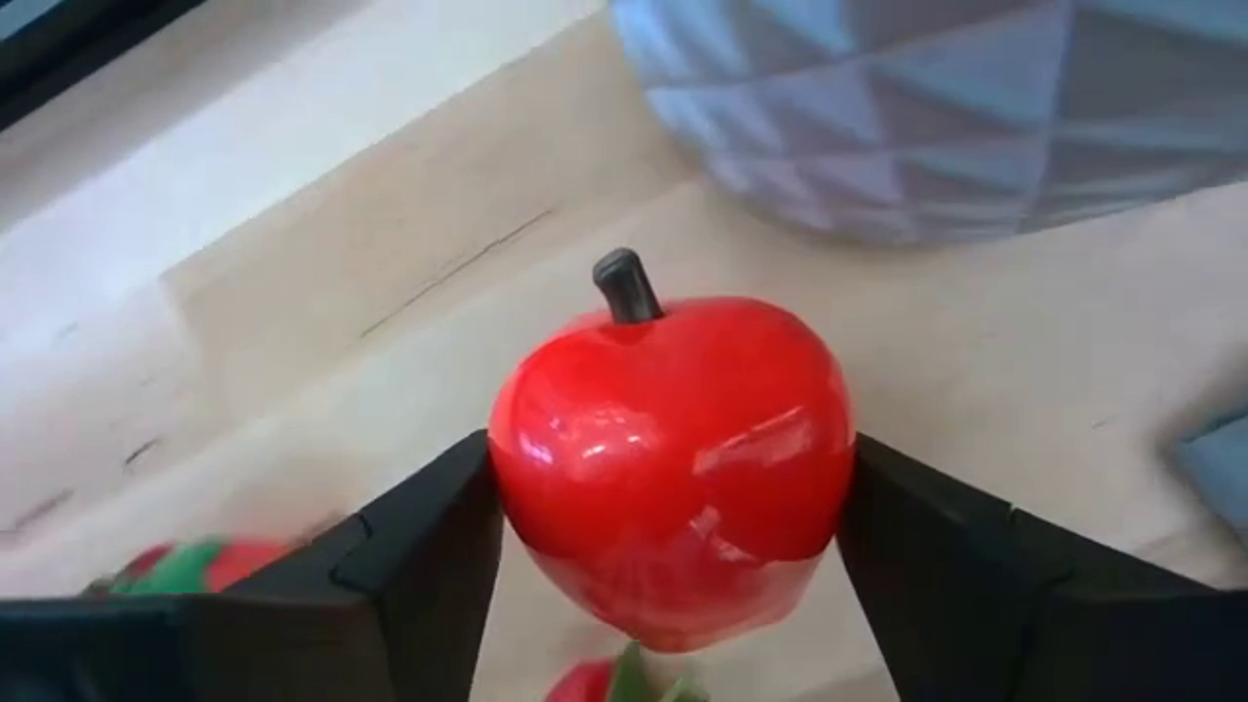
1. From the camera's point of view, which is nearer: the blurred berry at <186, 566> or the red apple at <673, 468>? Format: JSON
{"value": "red apple"}
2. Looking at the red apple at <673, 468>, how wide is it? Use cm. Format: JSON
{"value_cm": 5.1}
